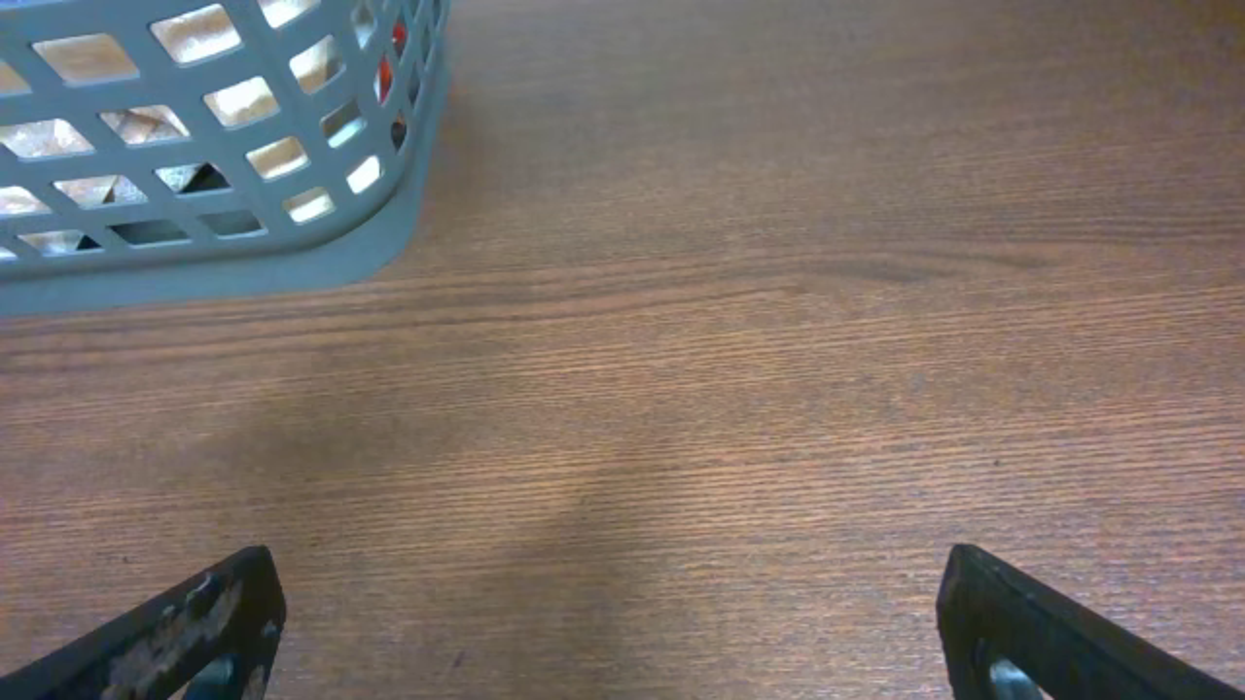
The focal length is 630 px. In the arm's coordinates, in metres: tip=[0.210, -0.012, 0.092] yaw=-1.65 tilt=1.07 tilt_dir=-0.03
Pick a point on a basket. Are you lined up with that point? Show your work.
Basket: pixel (218, 222)
Spot straight below the gripper: (652, 688)
Error right in the image ≈ -0.171 m
Error up in the image ≈ 0.164 m
Image right, in the arm's axes = (cos(yaw), sin(yaw)) = (cos(-1.65), sin(-1.65)) = (-0.079, -0.997)
Image up, in the arm's axes = (-sin(yaw), cos(yaw)) = (0.997, -0.079)
Move = error right × image right + error up × image up = -0.171 × (-0.079, -0.997) + 0.164 × (0.997, -0.079) = (0.177, 0.158) m
Goal = tip + move = (0.210, -0.012) + (0.177, 0.158) = (0.387, 0.146) m
Length of the move = √(0.177² + 0.158²) = 0.237 m
Lined up (within 0.02 m)? 0.237 ≥ 0.02, so no
